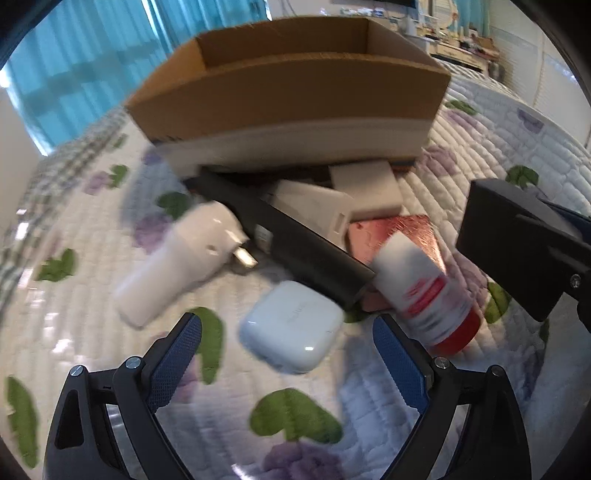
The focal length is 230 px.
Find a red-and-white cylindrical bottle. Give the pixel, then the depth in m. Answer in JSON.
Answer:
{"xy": [424, 291], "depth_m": 0.101}

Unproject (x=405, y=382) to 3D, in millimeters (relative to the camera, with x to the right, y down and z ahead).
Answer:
(46, 50, 69)

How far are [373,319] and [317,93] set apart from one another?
0.457 feet

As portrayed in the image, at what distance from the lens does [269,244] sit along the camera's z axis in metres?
0.137

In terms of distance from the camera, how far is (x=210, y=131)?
0.125 meters

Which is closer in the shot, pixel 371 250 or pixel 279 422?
pixel 279 422

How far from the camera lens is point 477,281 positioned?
0.400 feet

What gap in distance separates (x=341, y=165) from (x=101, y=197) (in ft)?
0.761

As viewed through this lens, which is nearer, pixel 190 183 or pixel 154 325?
pixel 154 325

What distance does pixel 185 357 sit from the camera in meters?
0.084

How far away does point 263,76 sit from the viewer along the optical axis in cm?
9.4

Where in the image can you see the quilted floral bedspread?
(480, 155)

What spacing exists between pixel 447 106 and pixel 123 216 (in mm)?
390

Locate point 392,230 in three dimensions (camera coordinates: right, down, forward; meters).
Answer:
(0.078, -0.016, 0.154)

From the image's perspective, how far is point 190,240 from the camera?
0.128m

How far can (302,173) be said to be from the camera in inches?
6.85

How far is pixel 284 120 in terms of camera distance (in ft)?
0.401

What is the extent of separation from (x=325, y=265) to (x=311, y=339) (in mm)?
40

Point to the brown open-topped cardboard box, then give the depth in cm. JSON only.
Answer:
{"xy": [288, 92], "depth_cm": 10.4}

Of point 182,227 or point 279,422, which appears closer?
point 279,422

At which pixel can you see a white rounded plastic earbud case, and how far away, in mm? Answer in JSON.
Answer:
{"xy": [290, 328], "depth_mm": 112}
